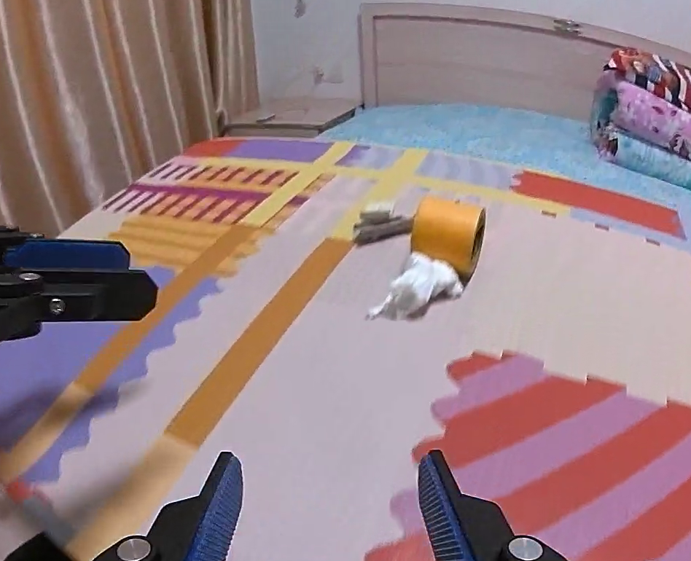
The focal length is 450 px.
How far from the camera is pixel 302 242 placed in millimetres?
350

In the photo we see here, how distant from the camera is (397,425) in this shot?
0.682ft

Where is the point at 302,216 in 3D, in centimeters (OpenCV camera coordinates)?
(-3.6, -5.6, 38.6)

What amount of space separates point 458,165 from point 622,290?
0.765 ft

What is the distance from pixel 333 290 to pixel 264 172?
0.236 metres

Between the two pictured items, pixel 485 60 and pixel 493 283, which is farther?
pixel 485 60

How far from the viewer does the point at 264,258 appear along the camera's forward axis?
1.106ft

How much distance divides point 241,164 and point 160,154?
4.517ft

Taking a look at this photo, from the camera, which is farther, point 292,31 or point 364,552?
point 292,31

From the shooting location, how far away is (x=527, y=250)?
0.323 metres

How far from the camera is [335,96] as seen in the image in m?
2.139

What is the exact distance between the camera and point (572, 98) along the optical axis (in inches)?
64.28

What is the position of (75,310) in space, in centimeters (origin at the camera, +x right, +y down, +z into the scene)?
(-8.9, 0.6, 12.9)

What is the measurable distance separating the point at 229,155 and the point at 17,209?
1086 mm

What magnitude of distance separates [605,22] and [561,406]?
1890mm

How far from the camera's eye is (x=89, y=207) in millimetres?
1402

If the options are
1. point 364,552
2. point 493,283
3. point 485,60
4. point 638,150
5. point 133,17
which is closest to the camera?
point 364,552

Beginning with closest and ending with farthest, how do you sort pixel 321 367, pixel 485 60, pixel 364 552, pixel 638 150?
pixel 364 552, pixel 321 367, pixel 638 150, pixel 485 60

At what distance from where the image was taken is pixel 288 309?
285 millimetres

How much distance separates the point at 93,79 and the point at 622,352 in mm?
1665

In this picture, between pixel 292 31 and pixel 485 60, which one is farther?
pixel 292 31

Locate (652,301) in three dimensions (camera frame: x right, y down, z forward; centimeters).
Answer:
(22.1, 0.6, 26.9)

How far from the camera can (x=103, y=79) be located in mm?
1319
